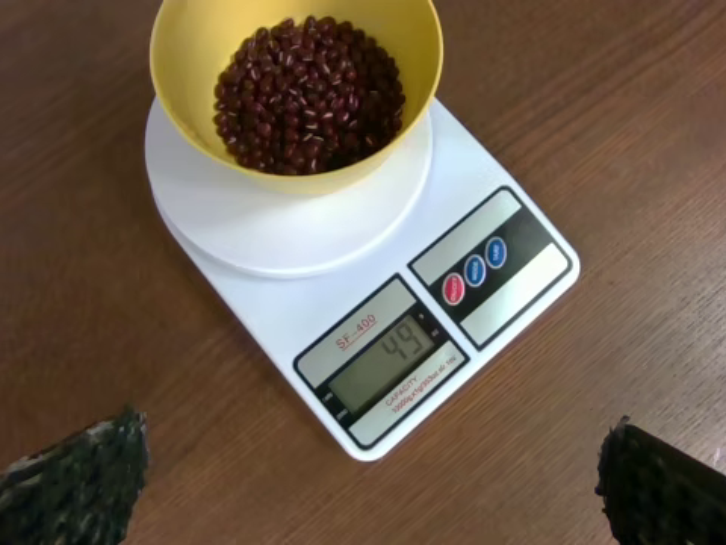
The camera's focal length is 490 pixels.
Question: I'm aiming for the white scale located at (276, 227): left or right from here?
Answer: It's left for the white scale located at (276, 227).

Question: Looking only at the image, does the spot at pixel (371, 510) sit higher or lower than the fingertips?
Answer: In the image, the spot at pixel (371, 510) appears lower than the fingertips.

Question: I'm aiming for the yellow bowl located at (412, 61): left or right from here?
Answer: It's right for the yellow bowl located at (412, 61).

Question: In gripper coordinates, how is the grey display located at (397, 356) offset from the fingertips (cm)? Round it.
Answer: You'd move 1 cm right, 7 cm down and 13 cm forward.

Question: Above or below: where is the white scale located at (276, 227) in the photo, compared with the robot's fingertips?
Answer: The white scale located at (276, 227) appears above the robot's fingertips in the photo.

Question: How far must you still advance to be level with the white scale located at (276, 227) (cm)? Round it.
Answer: 15 cm forward.

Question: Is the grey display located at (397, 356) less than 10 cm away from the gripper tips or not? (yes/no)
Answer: No

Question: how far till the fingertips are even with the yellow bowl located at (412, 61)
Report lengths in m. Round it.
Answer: 0.18 m or so.

